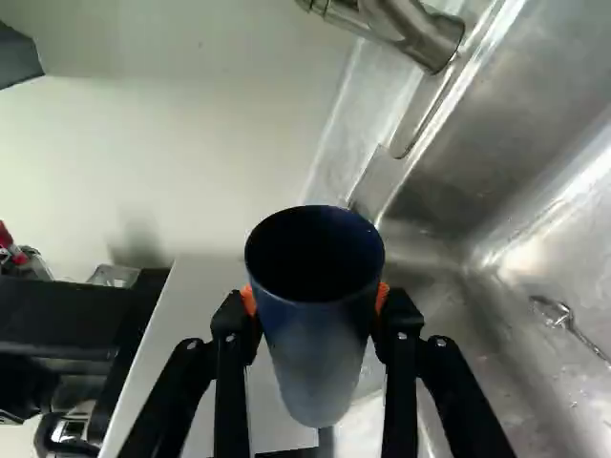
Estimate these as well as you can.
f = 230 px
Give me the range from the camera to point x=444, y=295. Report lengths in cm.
34.1 centimetres
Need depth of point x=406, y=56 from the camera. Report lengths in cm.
25.8 centimetres
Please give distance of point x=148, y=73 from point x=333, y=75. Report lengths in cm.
27.8 centimetres
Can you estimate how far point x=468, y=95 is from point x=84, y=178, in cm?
64.7 centimetres
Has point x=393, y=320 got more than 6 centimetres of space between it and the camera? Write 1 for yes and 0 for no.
1
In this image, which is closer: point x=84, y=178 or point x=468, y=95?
point x=468, y=95
